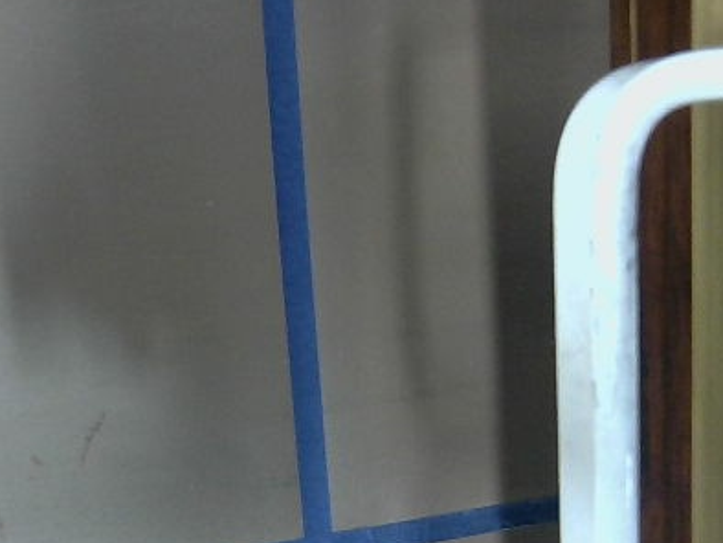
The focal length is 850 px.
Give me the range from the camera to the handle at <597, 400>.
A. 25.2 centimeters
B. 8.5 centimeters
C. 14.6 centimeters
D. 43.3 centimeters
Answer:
C
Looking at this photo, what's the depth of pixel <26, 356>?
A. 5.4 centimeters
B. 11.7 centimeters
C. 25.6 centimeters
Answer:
C
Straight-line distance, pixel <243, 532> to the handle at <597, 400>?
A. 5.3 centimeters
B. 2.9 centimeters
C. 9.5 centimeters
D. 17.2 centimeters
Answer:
D
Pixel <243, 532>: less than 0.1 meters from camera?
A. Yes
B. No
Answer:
B
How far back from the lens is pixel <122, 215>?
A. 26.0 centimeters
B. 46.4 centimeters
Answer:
A
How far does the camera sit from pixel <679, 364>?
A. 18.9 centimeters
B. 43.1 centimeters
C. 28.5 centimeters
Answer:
A
